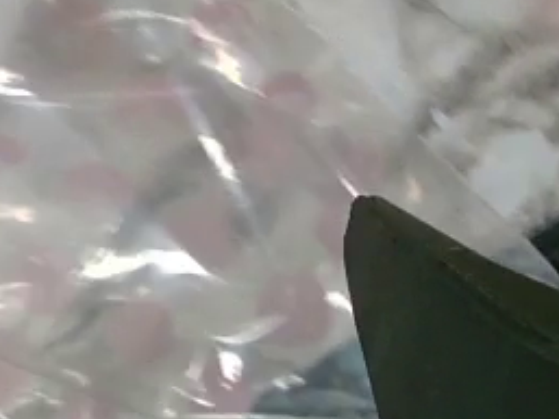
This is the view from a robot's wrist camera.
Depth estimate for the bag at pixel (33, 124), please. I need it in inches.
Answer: Its depth is about 11.7 inches.
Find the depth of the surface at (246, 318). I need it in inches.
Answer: Roughly 14.2 inches from the viewpoint.
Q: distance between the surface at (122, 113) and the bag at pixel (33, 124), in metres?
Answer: Approximately 0.034 metres.
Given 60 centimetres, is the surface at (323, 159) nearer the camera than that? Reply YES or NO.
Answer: YES
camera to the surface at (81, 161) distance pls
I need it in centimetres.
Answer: Somewhere near 30.9 centimetres.
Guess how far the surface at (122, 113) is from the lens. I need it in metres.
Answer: Roughly 0.311 metres.
